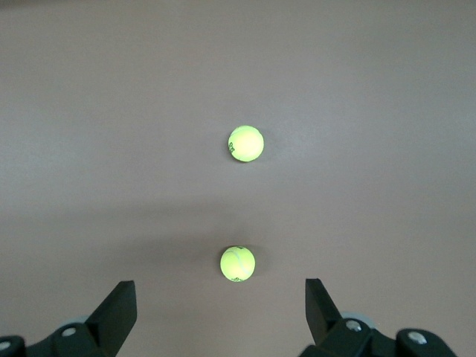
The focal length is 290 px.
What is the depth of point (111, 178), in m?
0.587
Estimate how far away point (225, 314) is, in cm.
59.7
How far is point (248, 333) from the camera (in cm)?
59.8
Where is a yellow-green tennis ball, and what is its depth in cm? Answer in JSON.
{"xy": [236, 264], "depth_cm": 53.7}
